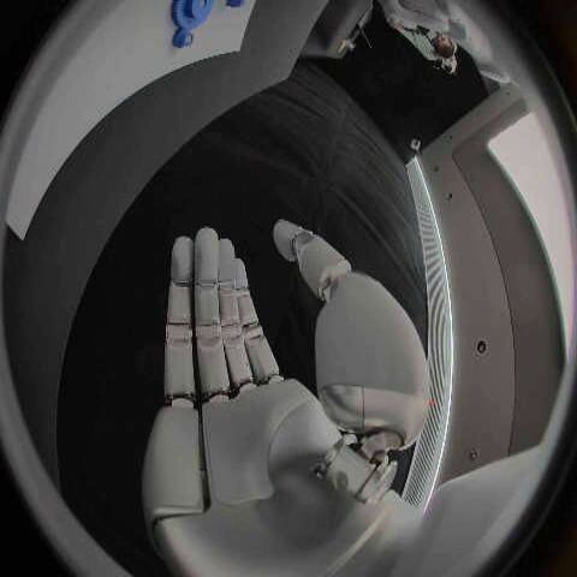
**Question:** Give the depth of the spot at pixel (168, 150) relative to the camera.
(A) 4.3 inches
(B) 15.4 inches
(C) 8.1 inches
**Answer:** C

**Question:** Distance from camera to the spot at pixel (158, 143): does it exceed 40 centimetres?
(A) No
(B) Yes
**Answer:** A

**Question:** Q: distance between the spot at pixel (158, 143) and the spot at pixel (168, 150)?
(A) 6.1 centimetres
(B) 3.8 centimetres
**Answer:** B

